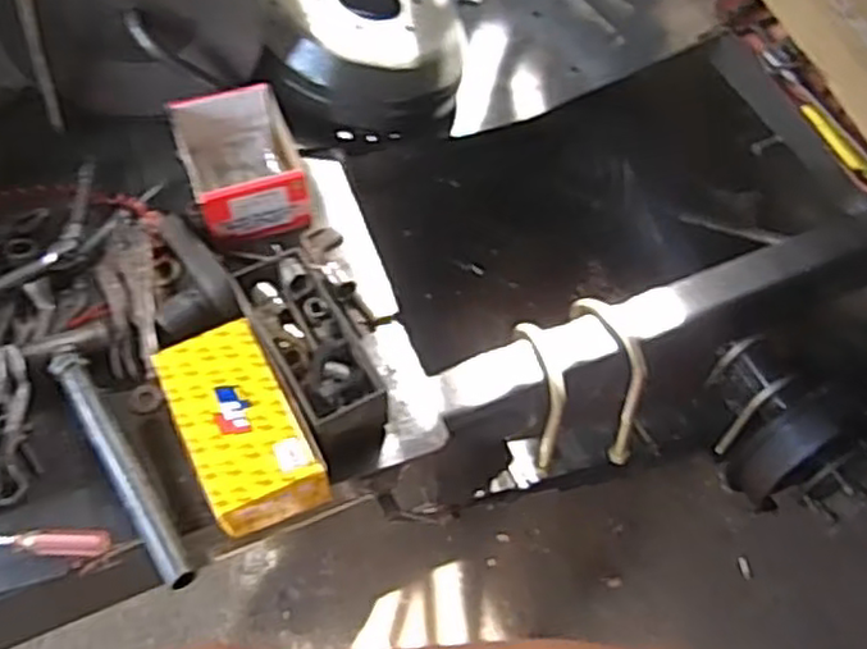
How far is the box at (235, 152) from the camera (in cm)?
100.9
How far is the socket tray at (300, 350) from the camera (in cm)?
87.1
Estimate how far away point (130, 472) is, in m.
0.800
